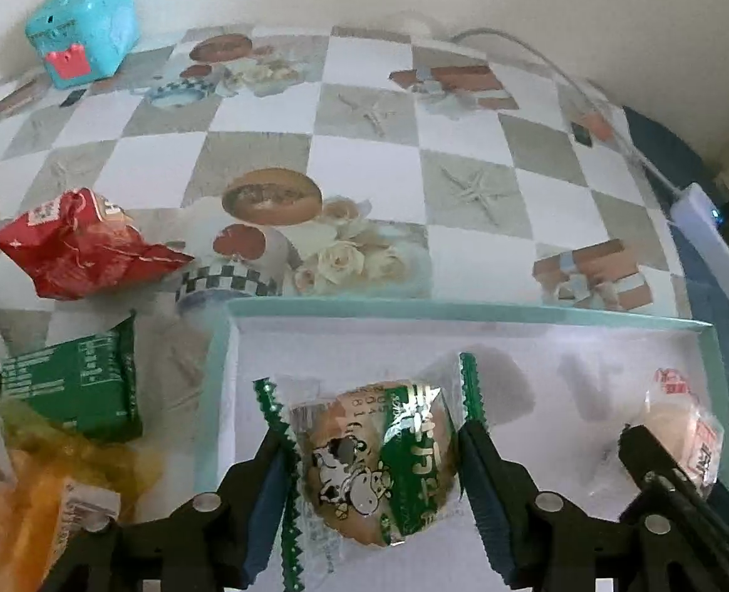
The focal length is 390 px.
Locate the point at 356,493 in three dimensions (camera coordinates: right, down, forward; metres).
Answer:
(-0.002, 0.051, 0.090)

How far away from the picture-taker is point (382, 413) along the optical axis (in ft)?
0.327

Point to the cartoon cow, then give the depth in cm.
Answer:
(361, 494), 9.0 cm

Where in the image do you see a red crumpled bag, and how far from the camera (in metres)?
(82,246), 0.112 metres

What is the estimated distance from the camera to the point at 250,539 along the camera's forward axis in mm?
64

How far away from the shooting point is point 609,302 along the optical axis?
0.673ft

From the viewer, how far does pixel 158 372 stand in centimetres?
15.4

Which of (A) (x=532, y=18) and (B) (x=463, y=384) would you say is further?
(A) (x=532, y=18)

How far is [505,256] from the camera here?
0.204 metres

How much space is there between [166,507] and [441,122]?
275 mm

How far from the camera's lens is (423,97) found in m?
0.254

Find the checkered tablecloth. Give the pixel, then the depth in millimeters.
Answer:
(263,113), 227 millimeters

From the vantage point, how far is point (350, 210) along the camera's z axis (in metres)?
0.202

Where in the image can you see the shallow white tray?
(711, 352)

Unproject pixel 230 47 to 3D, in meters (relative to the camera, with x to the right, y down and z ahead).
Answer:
(-0.110, -0.207, 0.256)

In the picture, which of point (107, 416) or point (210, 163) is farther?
point (210, 163)

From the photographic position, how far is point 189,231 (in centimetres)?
18.4

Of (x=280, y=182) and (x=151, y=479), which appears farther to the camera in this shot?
(x=280, y=182)

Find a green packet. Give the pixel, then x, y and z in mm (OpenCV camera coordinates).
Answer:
[75, 383], at (-120, 33, 123)

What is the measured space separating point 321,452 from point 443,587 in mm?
102

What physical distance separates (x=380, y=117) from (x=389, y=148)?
3.0 centimetres

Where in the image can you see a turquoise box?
(84,27)

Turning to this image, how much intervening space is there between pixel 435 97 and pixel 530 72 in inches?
4.68
